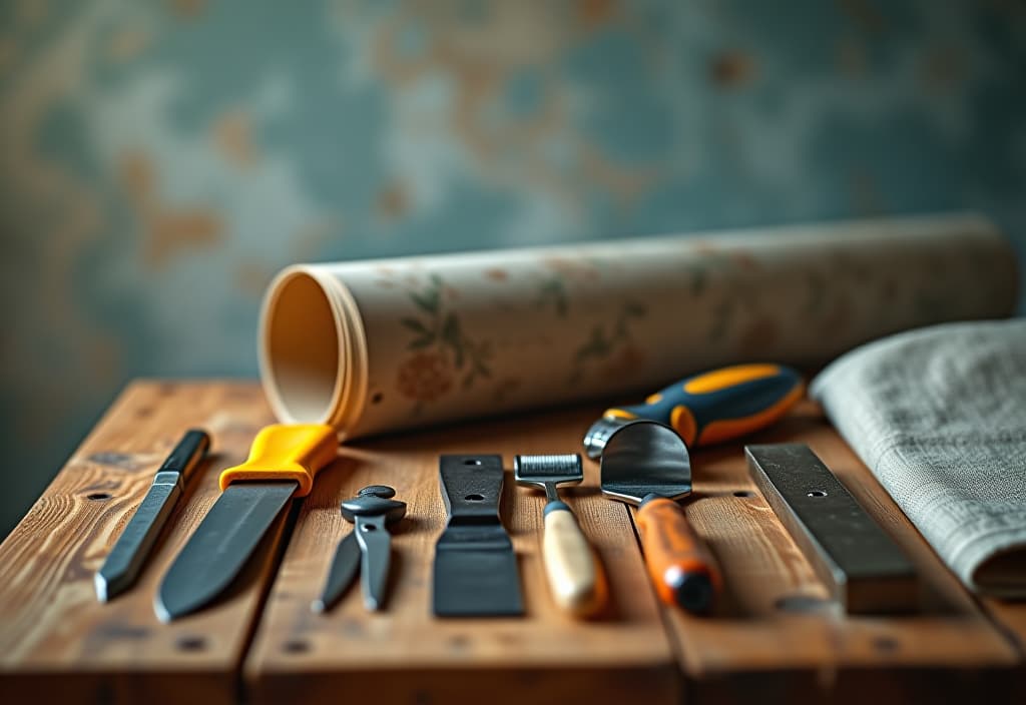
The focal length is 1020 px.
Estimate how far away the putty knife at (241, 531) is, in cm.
68.3
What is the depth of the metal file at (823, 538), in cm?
62.1
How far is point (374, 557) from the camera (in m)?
0.618
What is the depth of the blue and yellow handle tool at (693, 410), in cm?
84.9
